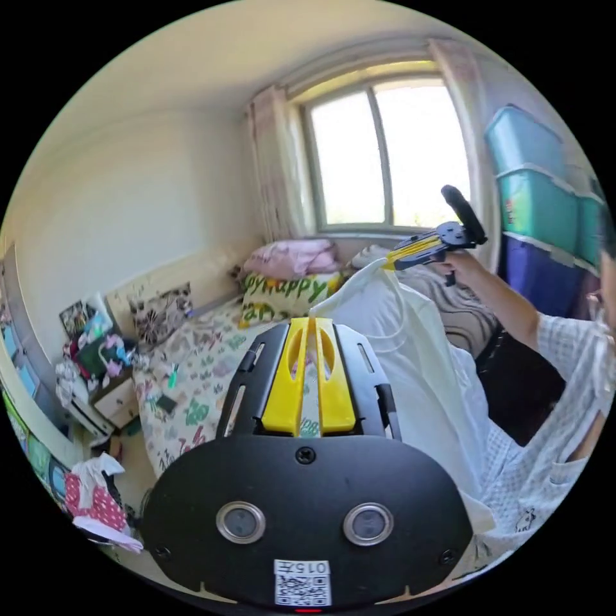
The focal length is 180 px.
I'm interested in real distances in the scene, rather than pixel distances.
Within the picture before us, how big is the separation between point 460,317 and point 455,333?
9.1 centimetres

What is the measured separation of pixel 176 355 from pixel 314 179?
2.001 metres

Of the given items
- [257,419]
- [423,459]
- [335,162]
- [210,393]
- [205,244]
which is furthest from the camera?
[205,244]

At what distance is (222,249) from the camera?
1.763 m

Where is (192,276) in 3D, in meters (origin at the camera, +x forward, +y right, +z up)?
(1.564, -1.192, 0.394)

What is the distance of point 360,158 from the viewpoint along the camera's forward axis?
116.1 centimetres

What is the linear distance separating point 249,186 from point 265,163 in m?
0.453

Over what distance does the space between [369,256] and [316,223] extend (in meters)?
0.857

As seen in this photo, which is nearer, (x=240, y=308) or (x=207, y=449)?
(x=207, y=449)

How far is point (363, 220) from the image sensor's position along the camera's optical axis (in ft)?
4.876

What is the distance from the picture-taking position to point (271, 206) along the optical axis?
5.440 feet

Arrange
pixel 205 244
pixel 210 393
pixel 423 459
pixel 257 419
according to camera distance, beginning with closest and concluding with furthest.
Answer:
pixel 423 459, pixel 257 419, pixel 210 393, pixel 205 244

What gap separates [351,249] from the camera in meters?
1.459

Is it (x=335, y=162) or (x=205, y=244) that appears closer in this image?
(x=335, y=162)

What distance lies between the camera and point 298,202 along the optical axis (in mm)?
1518

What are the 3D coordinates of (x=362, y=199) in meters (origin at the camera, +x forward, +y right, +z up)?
(1.380, 0.465, 1.031)

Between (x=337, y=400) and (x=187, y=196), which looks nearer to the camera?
(x=337, y=400)

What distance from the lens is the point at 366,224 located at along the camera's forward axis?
1457 millimetres

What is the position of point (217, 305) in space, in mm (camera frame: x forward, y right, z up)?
(1737, -974, 100)

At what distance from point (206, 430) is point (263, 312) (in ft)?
3.117

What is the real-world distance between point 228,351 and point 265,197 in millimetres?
1581

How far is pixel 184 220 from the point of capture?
4.638 ft

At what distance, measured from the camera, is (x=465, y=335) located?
2.180ft
